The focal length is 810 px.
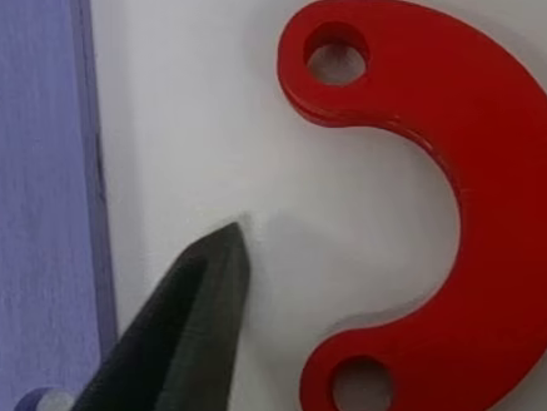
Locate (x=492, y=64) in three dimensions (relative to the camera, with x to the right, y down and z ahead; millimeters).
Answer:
(33, -21, 121)

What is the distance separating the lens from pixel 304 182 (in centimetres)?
13.2

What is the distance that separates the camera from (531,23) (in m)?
0.13

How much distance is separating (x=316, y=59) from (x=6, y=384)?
6.8 centimetres

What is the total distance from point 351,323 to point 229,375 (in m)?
0.02

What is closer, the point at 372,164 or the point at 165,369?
the point at 165,369

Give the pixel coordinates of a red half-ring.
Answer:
(523,223)

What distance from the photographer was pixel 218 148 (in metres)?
0.14

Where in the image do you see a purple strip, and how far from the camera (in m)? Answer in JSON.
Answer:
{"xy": [34, 174], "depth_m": 0.130}

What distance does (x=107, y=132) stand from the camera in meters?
0.14

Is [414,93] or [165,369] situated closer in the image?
[165,369]

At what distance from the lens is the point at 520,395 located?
4.65 inches

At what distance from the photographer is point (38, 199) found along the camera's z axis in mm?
129

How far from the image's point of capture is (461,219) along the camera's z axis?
0.12 metres

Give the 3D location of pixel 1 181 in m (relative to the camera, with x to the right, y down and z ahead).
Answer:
(-0.039, -0.003, 0.131)

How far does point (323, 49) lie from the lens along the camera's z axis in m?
0.13

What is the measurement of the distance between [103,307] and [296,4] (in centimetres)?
5.8

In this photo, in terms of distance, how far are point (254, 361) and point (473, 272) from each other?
37 mm
